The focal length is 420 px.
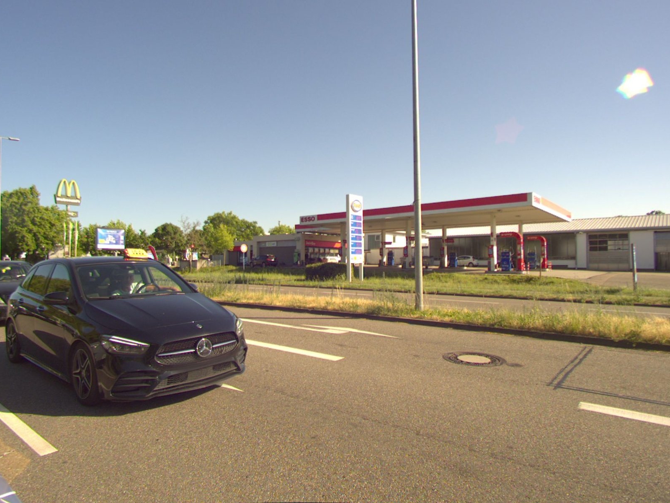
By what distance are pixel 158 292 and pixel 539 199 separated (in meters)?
33.4

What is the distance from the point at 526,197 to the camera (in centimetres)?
3213

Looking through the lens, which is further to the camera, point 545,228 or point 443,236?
point 443,236

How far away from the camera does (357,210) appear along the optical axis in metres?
32.0

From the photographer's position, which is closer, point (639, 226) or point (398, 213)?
point (398, 213)

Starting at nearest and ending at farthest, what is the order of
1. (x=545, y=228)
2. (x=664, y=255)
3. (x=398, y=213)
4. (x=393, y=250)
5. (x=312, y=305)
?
1. (x=312, y=305)
2. (x=398, y=213)
3. (x=664, y=255)
4. (x=545, y=228)
5. (x=393, y=250)

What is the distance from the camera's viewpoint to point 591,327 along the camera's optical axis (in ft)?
25.3

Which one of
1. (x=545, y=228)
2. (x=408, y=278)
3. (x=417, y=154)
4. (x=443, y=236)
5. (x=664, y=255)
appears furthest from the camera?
(x=443, y=236)

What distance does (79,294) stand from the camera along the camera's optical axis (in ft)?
14.3

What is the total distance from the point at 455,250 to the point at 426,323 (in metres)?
40.4

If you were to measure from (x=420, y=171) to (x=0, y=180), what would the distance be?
32.0m

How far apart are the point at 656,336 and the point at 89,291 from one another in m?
8.60

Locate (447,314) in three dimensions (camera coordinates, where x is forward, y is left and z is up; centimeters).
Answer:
(940, -246, -134)

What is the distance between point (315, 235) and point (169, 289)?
167 feet

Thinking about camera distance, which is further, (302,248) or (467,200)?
(302,248)

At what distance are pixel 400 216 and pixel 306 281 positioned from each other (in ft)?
36.1

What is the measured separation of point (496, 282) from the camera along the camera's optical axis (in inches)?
1162

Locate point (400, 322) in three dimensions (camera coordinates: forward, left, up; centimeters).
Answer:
(940, -143, -152)

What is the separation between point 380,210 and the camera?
3963cm

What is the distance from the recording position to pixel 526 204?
105 ft

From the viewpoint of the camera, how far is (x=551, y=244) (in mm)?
52333

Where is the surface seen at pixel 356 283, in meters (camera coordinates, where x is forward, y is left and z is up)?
(30.32, -1.56, -2.24)

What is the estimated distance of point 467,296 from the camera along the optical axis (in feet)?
70.0
